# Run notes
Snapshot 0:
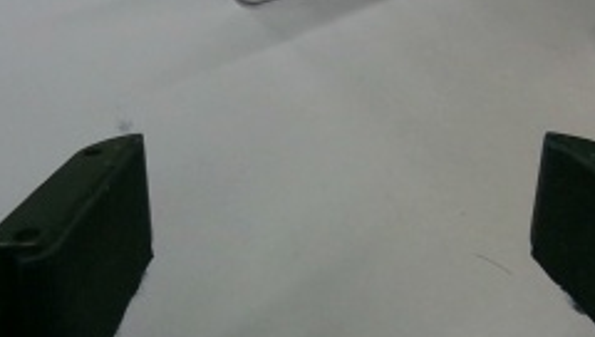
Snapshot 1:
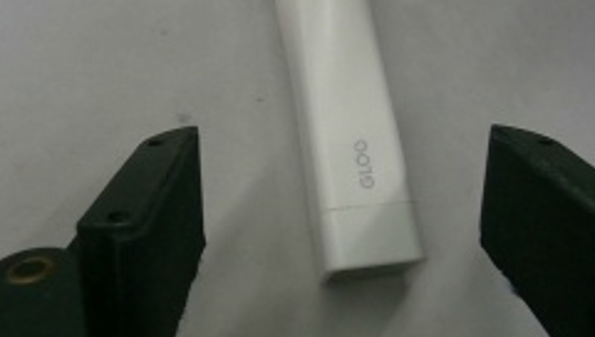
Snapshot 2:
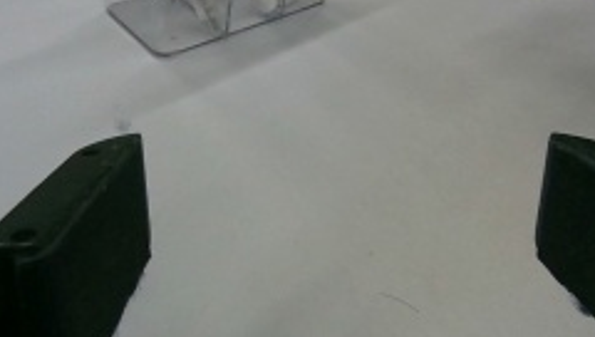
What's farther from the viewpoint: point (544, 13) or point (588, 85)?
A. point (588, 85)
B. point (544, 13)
B
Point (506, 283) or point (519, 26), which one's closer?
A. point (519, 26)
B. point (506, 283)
B
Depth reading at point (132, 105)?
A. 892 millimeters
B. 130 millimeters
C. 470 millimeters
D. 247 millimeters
D
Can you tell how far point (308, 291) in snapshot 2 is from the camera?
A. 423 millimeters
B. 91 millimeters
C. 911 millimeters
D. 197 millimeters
D
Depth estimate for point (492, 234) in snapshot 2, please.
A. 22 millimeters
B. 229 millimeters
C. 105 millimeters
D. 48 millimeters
B
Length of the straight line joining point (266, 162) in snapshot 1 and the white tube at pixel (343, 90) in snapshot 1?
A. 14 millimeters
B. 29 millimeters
B
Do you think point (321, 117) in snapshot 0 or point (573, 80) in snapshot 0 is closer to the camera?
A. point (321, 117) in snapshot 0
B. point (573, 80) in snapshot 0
A
